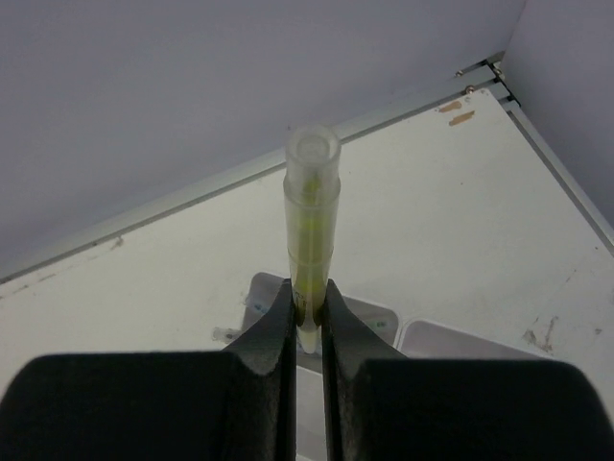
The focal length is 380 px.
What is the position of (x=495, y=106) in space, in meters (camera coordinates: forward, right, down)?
(0.411, 0.199, -0.143)

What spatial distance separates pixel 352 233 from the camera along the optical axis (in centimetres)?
37.9

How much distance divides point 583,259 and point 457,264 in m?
0.113

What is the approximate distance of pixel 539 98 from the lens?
16.53 inches

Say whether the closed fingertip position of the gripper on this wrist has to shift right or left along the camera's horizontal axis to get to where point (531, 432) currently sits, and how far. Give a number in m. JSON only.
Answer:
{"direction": "right", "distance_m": 0.019}

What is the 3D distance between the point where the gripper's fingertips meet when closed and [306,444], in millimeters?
187

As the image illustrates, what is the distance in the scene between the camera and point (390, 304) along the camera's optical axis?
0.348 metres

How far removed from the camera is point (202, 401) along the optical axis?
33mm

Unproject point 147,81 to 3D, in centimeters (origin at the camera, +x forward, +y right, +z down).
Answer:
(31.0, -13.9, -12.9)

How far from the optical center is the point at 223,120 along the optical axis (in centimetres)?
38.1

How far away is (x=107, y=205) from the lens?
423 mm

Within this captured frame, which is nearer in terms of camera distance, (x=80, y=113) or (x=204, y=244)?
(x=80, y=113)

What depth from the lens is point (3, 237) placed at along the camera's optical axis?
0.406 meters

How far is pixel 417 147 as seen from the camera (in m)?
0.405

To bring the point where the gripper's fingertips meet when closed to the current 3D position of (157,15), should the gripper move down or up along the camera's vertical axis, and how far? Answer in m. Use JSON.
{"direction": "up", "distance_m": 0.176}

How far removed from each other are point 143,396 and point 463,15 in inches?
17.69

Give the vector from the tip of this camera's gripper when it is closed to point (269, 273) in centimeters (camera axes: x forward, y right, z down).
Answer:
(8.3, -2.6, 0.5)

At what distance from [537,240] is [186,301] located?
344 mm

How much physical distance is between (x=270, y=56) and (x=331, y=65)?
0.068 meters

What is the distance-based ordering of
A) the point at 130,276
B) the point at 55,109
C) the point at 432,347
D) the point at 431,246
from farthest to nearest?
the point at 130,276, the point at 431,246, the point at 55,109, the point at 432,347

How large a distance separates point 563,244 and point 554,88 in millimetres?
174

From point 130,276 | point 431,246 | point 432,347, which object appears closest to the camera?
point 432,347

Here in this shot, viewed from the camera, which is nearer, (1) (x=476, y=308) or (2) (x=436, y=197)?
(1) (x=476, y=308)

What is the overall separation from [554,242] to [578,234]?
2.4 centimetres

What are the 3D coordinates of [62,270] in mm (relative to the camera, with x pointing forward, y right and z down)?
(408, -275, 37)

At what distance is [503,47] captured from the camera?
0.443m

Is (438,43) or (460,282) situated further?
(438,43)
